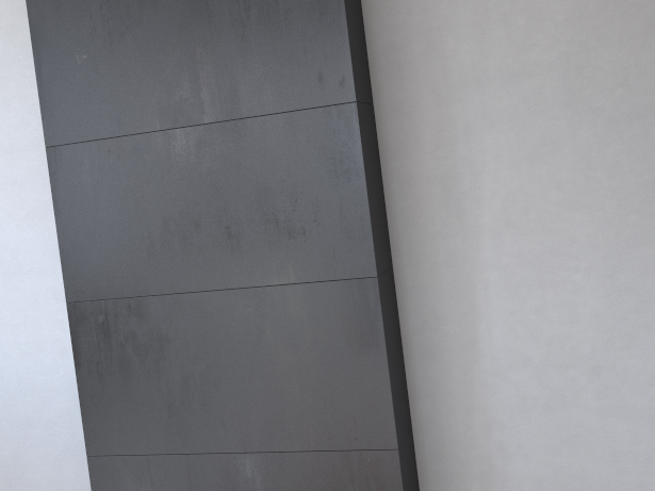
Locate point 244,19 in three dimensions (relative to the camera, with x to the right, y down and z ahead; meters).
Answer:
(-0.36, -0.97, 4.00)

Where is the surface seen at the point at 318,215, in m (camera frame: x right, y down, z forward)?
(-0.04, -0.13, 4.01)

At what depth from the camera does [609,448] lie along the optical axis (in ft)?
13.5

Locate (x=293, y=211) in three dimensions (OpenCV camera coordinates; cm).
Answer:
(-15, -15, 403)

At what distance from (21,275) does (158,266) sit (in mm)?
994

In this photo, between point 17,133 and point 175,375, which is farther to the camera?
point 17,133

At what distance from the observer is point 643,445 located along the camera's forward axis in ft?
13.4

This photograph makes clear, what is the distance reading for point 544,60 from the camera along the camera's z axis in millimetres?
4005

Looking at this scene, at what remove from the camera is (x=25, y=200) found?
4.74m

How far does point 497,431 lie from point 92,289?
1940 millimetres

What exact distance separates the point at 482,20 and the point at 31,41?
2.05 metres

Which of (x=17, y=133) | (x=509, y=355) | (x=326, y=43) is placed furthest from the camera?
(x=17, y=133)

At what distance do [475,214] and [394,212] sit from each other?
14.0 inches

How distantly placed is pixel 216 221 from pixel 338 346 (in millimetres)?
761

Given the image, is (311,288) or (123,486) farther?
(123,486)

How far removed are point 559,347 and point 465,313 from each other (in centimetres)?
42

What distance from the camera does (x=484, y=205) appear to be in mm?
4136

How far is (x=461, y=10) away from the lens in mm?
4067

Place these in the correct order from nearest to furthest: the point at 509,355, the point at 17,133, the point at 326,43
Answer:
the point at 326,43, the point at 509,355, the point at 17,133

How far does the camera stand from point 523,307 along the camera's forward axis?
13.6 ft

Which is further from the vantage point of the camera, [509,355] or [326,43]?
[509,355]

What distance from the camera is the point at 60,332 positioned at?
15.7 feet

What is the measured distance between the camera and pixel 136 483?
438cm
